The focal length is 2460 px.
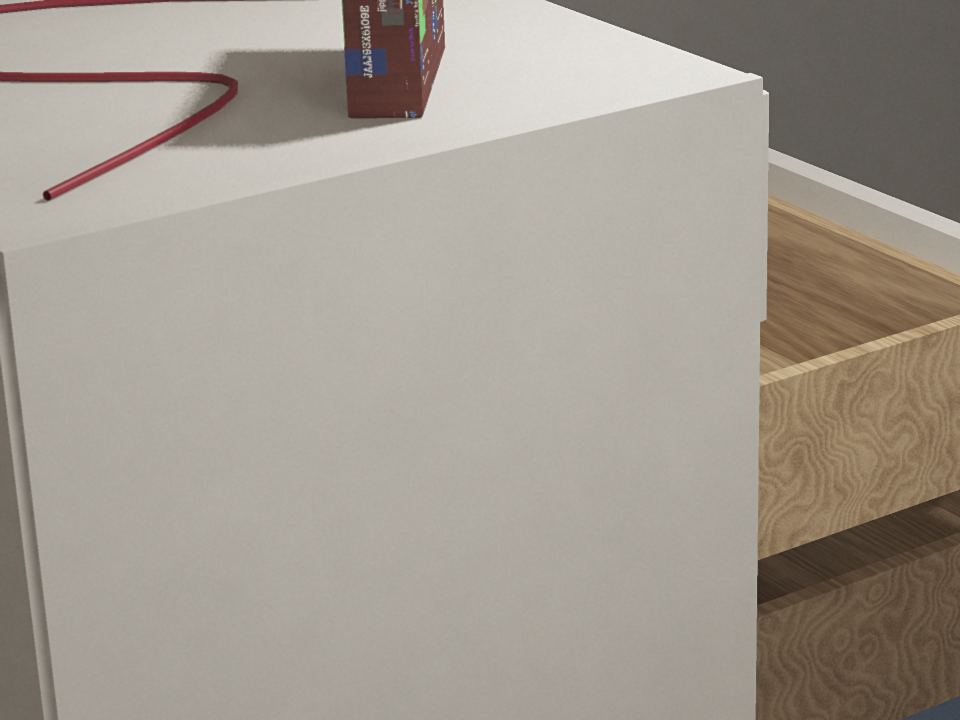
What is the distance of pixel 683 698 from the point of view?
0.952 metres

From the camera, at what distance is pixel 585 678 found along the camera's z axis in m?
0.920

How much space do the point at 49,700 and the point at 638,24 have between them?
1.050 meters

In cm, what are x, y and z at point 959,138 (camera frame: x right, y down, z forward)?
(39.9, -18.4, 204.9)

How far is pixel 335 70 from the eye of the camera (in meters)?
0.902

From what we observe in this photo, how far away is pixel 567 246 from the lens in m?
0.850

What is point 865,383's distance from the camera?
38.15 inches

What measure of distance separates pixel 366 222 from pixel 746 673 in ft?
0.900

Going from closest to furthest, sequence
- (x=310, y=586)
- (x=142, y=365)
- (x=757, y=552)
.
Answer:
1. (x=142, y=365)
2. (x=310, y=586)
3. (x=757, y=552)

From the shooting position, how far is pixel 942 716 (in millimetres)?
1437

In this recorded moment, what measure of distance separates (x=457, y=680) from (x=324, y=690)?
56 mm

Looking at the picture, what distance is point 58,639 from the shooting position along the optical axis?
78.9 centimetres

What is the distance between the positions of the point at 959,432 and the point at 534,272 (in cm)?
24.7

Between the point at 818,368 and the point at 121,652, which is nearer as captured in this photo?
the point at 121,652

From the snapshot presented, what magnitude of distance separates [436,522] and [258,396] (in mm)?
92

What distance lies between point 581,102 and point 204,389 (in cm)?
17.2

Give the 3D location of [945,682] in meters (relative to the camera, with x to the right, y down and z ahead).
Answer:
(0.199, 0.138, 1.053)

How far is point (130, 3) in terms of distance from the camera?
99.8 cm

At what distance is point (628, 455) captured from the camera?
0.896 m

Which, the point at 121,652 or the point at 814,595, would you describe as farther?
the point at 814,595

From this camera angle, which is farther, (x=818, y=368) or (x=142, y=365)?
(x=818, y=368)

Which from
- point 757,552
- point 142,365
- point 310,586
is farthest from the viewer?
point 757,552

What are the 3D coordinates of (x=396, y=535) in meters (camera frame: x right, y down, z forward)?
(-0.029, 0.061, 0.850)
